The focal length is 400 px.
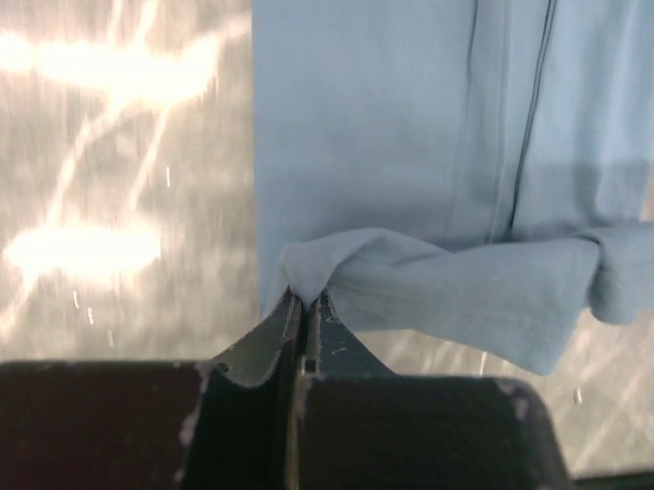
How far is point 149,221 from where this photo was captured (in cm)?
19.8

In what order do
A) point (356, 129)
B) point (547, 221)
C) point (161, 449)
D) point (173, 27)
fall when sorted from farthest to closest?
point (547, 221) > point (356, 129) > point (173, 27) > point (161, 449)

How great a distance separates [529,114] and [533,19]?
50mm

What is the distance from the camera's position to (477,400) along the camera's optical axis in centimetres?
3.2

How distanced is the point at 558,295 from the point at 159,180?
7.91 inches

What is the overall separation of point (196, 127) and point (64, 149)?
0.060m

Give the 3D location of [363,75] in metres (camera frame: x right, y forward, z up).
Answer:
(0.019, 0.206, 0.087)

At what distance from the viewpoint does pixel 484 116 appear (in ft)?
0.739

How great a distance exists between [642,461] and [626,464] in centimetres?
1.6

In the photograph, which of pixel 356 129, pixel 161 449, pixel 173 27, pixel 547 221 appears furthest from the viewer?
pixel 547 221

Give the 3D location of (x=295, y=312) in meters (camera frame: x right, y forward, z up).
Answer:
(-0.009, 0.113, -0.019)

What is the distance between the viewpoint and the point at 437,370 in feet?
0.861

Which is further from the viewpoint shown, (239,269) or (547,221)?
(547,221)

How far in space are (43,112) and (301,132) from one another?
0.383ft

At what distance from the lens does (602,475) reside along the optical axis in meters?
0.331

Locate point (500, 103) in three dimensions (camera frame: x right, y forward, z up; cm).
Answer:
(9.7, 22.5, 8.0)

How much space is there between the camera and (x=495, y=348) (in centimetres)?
20.1

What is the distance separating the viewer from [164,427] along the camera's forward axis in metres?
0.031

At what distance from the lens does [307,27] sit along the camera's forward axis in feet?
0.642

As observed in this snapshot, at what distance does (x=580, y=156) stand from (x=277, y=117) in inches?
7.28

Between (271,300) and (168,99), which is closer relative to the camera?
(168,99)

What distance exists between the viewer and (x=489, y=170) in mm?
233

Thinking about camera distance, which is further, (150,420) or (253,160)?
(253,160)
